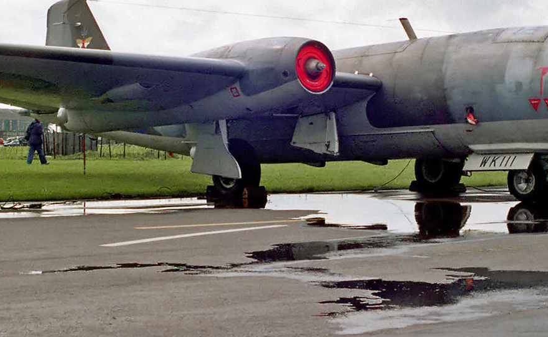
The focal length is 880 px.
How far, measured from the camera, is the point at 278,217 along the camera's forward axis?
14.5 m

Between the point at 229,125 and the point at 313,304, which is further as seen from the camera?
the point at 229,125

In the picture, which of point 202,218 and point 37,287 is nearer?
point 37,287

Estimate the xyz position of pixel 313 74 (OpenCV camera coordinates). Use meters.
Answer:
(0.77, -1.82, 17.01)

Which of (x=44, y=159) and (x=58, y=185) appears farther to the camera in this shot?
(x=44, y=159)

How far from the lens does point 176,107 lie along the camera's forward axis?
62.3ft

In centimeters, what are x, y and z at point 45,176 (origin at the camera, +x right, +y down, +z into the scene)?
(-643, 22, 2495)

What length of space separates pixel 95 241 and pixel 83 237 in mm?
546

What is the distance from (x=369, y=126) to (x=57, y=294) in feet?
40.4

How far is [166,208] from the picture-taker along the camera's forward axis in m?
17.9

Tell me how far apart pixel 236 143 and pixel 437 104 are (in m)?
4.43

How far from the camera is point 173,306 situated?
6397 mm

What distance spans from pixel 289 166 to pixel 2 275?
3046 centimetres

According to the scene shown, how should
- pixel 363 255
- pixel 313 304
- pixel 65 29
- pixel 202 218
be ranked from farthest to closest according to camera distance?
pixel 65 29 → pixel 202 218 → pixel 363 255 → pixel 313 304

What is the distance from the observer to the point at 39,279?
7.77m

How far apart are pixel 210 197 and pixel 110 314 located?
44.5 ft

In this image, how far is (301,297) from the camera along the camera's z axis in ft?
21.9

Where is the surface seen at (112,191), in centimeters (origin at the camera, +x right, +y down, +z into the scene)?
(-394, 57, 2159)

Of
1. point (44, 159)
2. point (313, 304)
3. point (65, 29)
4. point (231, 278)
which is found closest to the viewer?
point (313, 304)

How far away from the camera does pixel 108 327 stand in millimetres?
5663

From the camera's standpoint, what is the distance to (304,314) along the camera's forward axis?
601 centimetres

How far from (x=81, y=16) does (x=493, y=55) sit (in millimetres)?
12387

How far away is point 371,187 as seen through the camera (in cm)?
2549
